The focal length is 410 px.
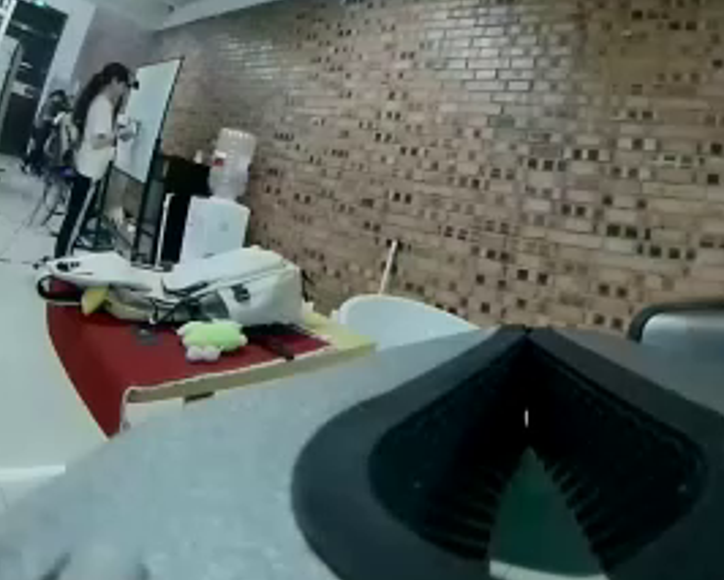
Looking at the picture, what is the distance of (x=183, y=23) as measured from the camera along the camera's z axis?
4.065m

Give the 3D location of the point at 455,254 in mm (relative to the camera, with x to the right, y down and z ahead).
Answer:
(413, -148, 1866)

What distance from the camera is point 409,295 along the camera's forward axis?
2.061 metres

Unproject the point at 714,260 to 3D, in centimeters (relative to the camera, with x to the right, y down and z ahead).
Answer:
(121.0, -0.9, 113.4)

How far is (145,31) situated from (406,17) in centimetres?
419.4

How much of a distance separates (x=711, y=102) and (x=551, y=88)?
69.2cm

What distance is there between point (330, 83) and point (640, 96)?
6.026ft

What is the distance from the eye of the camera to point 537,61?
4.891 feet

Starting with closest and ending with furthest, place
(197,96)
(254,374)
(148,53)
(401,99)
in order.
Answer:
1. (254,374)
2. (401,99)
3. (197,96)
4. (148,53)

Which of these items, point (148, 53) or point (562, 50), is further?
point (148, 53)

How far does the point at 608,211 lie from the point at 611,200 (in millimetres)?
45

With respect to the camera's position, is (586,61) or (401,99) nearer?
(586,61)

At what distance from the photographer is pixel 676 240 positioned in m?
1.218

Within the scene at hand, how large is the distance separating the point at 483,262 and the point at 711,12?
1.475 meters

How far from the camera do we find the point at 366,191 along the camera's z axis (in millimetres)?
2207

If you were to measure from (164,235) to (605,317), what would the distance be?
101.76 inches

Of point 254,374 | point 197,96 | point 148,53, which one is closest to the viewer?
point 254,374

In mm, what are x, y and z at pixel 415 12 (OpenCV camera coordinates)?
(203, -1504, 1940)

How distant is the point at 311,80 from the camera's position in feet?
8.224

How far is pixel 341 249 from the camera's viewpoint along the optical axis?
234.6cm

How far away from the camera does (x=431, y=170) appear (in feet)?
6.298

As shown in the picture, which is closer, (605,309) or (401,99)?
(605,309)

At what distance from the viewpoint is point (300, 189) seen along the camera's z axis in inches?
100.78
